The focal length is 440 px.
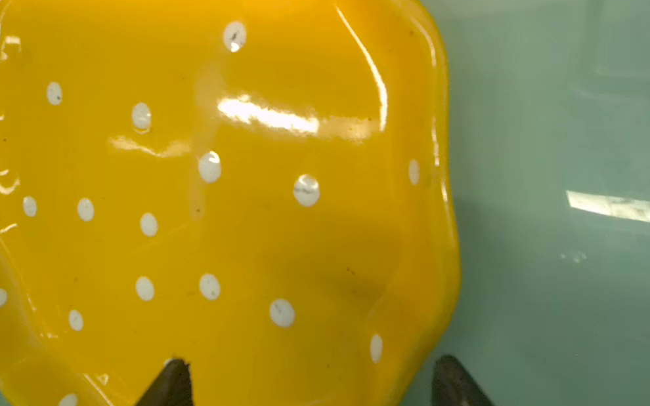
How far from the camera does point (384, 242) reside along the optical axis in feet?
0.387

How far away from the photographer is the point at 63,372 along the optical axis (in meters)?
0.169

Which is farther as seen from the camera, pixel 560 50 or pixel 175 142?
pixel 175 142

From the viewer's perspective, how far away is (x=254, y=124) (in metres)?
0.123

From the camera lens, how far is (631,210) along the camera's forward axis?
10.8 centimetres

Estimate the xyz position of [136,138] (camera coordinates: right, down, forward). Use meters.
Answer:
(-0.061, -0.020, 0.139)

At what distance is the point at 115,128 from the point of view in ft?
0.464

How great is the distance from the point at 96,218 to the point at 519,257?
13.4 cm

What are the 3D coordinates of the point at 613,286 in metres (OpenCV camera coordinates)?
(0.070, 0.018, 0.114)

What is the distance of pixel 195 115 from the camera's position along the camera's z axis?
0.424ft

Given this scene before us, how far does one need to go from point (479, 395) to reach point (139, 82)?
11.9 cm

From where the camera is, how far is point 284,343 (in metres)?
0.135

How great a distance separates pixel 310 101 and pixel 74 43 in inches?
3.45

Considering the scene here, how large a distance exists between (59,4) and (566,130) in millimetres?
158

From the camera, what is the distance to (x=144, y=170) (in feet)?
0.462

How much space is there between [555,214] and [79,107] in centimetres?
14.8

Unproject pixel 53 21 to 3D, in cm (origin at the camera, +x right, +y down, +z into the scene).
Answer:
(-9.3, -5.8, 14.0)

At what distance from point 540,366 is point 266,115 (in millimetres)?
95

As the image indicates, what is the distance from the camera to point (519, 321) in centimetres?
12.4

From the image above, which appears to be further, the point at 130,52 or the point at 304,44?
the point at 130,52

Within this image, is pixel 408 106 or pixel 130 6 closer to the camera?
pixel 408 106
